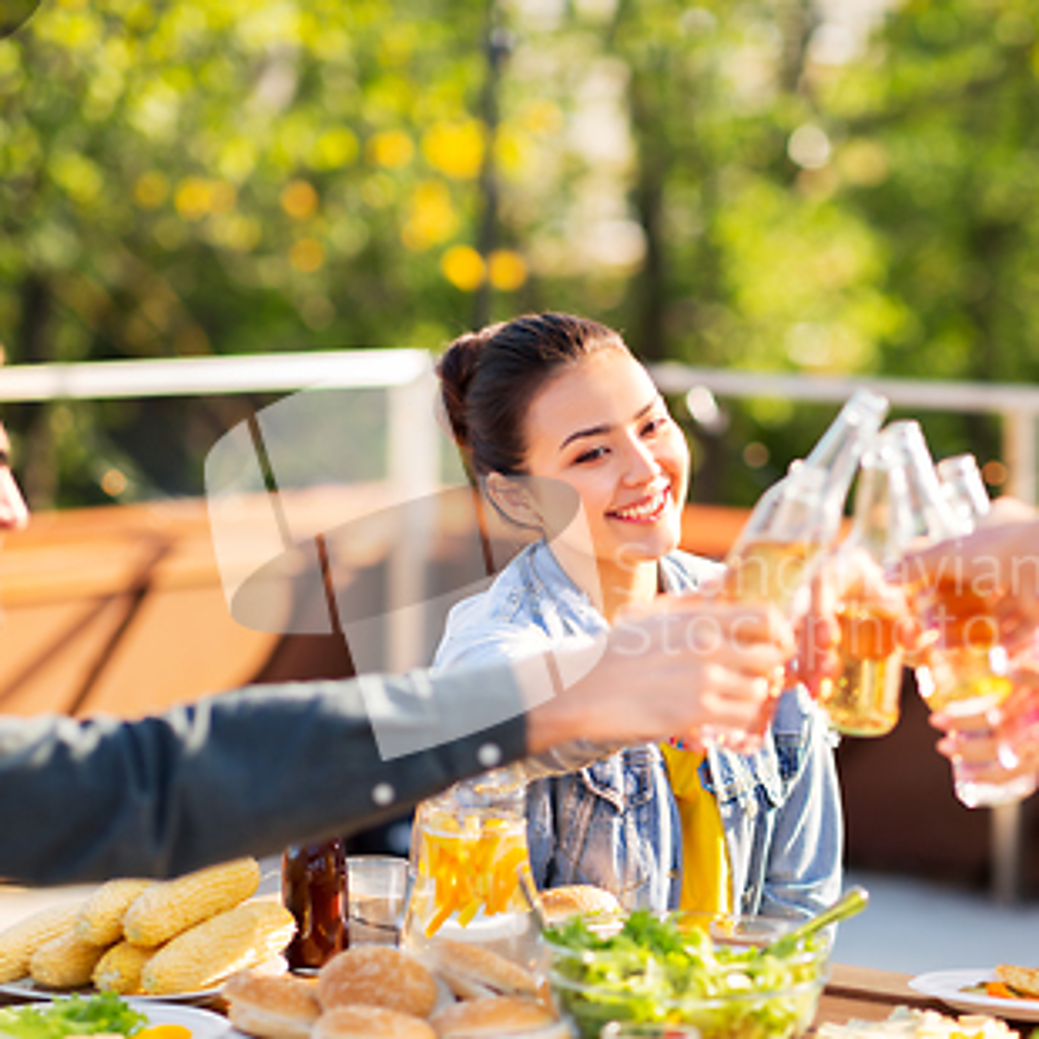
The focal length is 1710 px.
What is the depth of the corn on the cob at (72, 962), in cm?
219.5
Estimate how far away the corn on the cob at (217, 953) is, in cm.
218.6
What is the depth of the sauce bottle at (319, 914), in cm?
224.8
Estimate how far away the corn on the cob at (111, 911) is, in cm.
220.3
